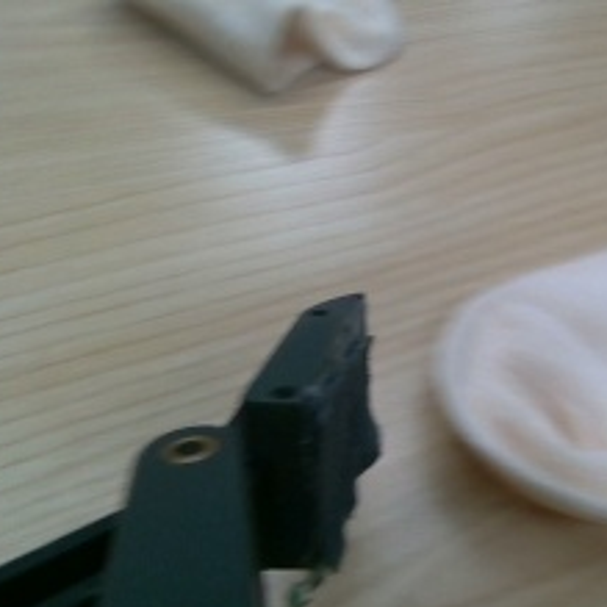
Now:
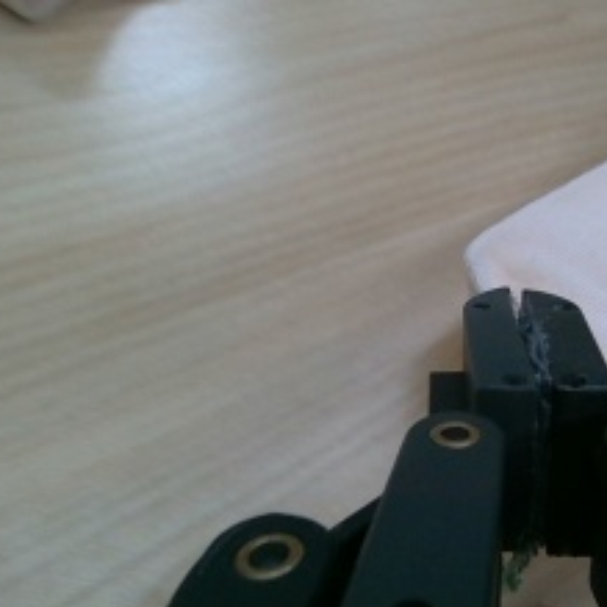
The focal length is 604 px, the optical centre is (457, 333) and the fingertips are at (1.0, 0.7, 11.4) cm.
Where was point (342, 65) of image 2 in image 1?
[524, 129]
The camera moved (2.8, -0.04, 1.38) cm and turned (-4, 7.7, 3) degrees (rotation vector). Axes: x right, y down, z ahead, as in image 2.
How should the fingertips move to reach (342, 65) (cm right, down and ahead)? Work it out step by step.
In image 1: (524, 129)
Lens distortion: small
With the camera's turn undone = (524, 129) rotated by (4, -7.7, -3) degrees = (431, 81)
Shift in x = 431 - 342 = 89 px
Pixels from centre = 431 - 457 = -26 px
Depth = (focal length * move right - pixels from centre * move ahead) / shift = (604 * 2.8 - (-26) * 1.38) / 89 = (1691.2 - (-35.88)) / 89 = 1727.08 / 89 = 19.4 cm
Right of the camera = (x - centre x) * depth / focal length = (342 - 457) * 19.4 / 604 = -3.7 cm
Down from the camera = (y - centre y) * depth / focal length = (65 - 333) * 19.4 / 604 = -8.6 cm
Offset = (right, down, depth) - fingertips = (-3.7, -8.6, 19.4) - (1.0, 0.7, 11.4) = (-4.7, -9.3, 8.0) cm
Would closing now pinch that exact spot? no
